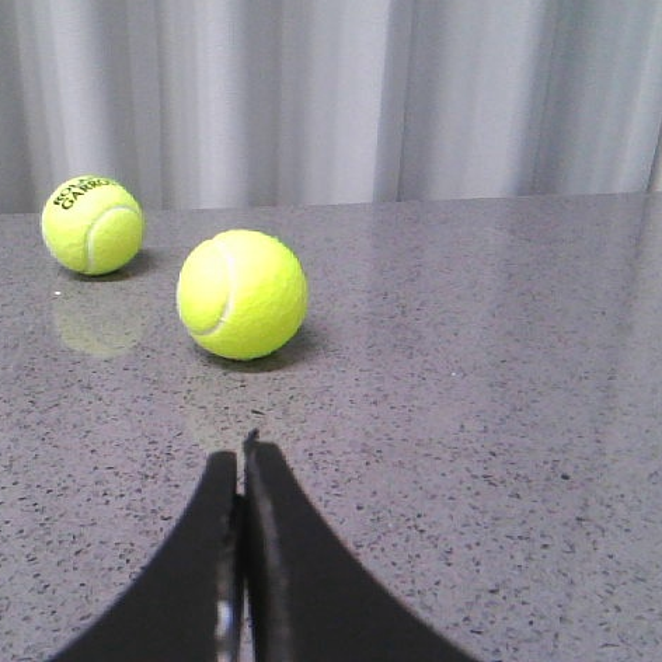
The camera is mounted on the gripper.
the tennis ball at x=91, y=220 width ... 6.4 centimetres.
